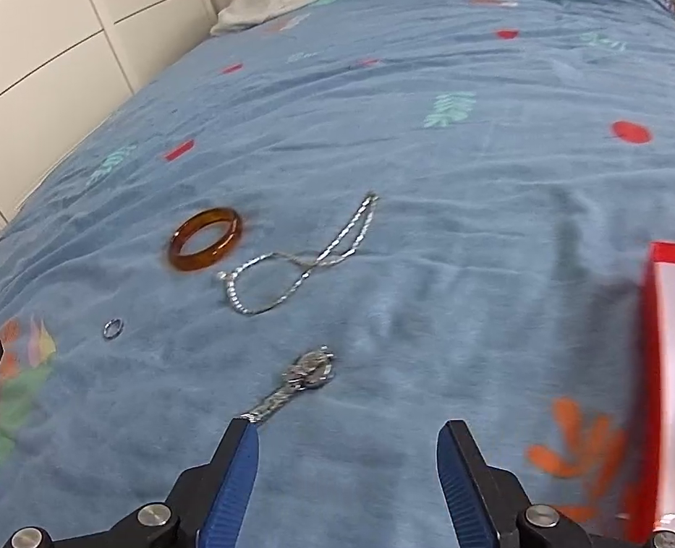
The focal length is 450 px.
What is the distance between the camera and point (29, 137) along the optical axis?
3.551ft

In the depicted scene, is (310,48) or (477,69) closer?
(477,69)

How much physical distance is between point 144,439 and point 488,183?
32.9 centimetres

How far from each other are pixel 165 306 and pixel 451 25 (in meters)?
0.733

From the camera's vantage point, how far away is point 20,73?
3.308ft

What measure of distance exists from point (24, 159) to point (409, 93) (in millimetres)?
1179

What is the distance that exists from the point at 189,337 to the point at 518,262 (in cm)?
24.1

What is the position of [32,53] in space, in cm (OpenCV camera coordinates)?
(-94.9, -71.6, 103.3)

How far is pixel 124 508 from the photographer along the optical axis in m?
0.233

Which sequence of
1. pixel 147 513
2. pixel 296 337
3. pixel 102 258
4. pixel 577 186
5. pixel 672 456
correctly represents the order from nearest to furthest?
pixel 147 513, pixel 672 456, pixel 296 337, pixel 577 186, pixel 102 258

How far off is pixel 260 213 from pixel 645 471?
355 millimetres

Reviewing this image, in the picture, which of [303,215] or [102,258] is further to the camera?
[102,258]

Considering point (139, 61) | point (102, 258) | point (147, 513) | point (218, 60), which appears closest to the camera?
point (147, 513)

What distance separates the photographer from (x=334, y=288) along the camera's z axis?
30.9 centimetres

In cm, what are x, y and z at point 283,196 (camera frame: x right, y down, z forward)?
(-4.9, -7.2, 40.7)

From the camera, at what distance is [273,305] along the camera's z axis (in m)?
0.312

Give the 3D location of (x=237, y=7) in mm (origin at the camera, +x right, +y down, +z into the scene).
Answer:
(-349, -940, 1336)

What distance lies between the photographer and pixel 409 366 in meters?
0.248

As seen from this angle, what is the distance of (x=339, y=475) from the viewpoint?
211 mm

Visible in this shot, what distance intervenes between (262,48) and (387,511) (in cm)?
100.8

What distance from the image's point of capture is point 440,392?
230 mm

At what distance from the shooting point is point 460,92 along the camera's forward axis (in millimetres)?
505

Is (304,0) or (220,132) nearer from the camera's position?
(220,132)
